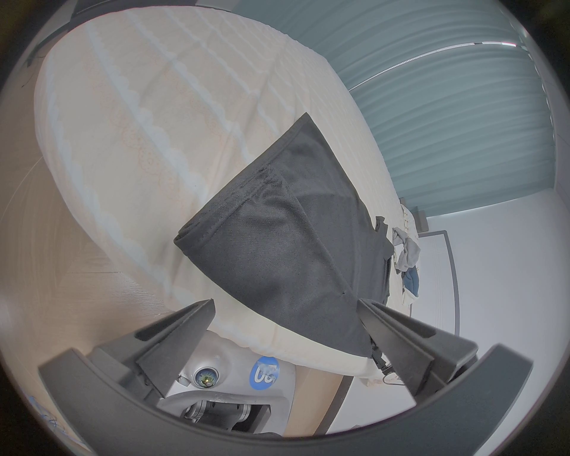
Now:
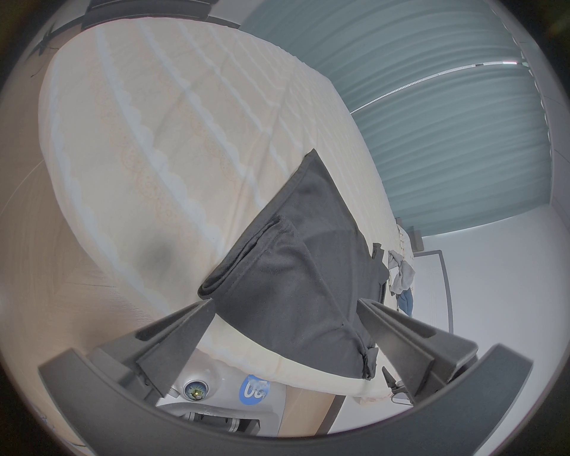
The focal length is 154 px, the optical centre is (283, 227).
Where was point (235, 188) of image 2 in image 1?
[220, 141]
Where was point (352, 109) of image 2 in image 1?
[350, 86]
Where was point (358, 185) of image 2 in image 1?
[358, 156]
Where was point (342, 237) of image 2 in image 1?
[341, 202]
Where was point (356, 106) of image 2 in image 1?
[354, 83]
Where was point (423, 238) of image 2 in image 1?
[428, 218]
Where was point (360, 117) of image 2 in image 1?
[359, 95]
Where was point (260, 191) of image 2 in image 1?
[248, 145]
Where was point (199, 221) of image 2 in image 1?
[181, 169]
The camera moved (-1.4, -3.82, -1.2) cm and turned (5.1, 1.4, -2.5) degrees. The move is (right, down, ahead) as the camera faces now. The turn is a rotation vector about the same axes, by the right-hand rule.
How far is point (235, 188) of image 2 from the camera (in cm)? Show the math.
Match in image 1: (220, 141)
Lens distortion: too large to triangulate
Depth by eye: about 15.8 cm
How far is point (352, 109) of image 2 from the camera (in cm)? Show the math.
Match in image 1: (350, 86)
Lens distortion: too large to triangulate
Depth by eye: about 113.9 cm
